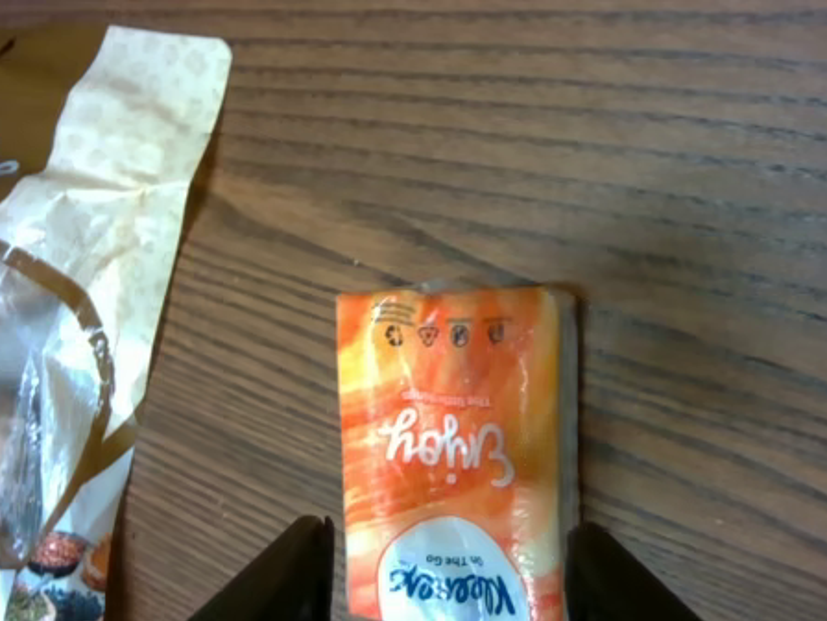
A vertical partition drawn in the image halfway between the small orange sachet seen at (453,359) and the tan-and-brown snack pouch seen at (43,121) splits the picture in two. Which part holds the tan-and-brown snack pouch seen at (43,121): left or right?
Left.
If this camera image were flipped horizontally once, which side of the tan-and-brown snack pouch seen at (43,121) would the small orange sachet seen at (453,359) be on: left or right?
Left.
